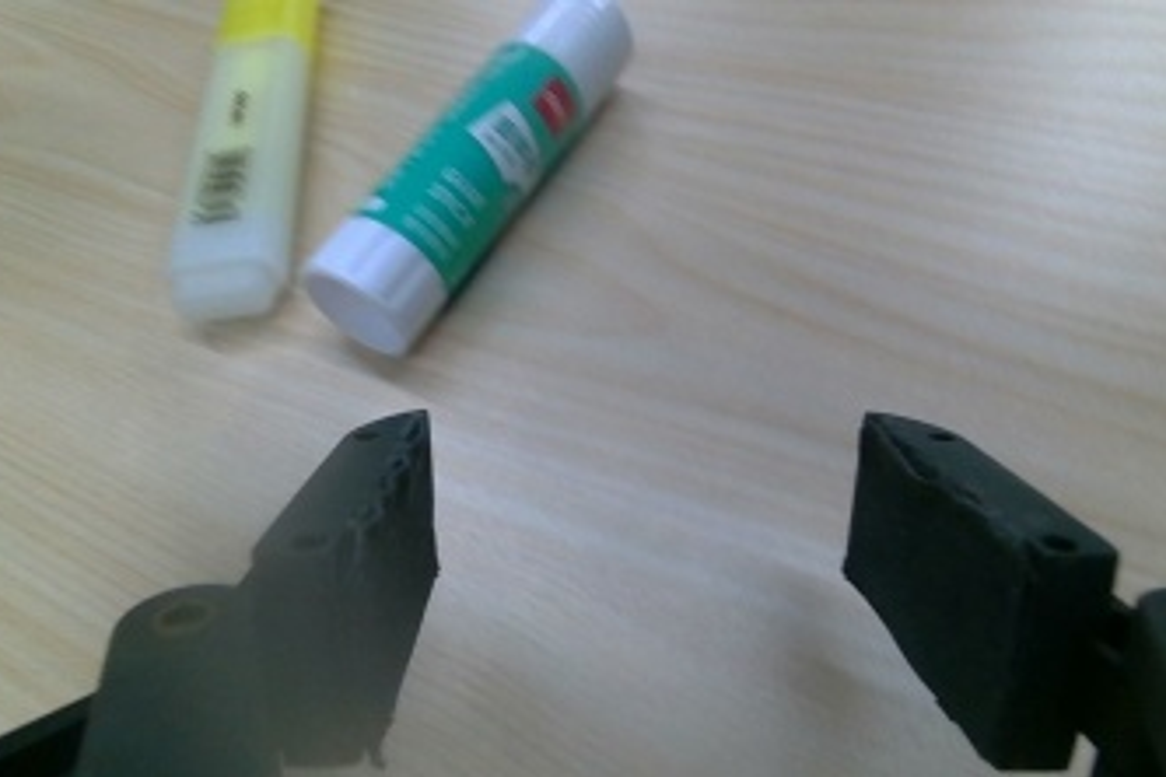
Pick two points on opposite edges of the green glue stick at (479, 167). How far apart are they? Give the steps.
Real size ≈ 2.4 cm
Opposite edges: (432, 128), (524, 204)
Size in pixels = √((524 - 432)² + (204 - 128)²) = 119 px
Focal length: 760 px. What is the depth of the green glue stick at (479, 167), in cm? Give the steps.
Distance from the camera = focal length × real size / size in pixels = 760 × 2.4 / 119 = 15.3 cm
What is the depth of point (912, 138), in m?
0.177
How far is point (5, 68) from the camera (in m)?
0.227
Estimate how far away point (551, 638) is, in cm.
12.8
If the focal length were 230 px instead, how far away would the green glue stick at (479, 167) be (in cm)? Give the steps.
Distance from the camera = focal length × real size / size in pixels = 230 × 2.4 / 119 = 4.6 cm
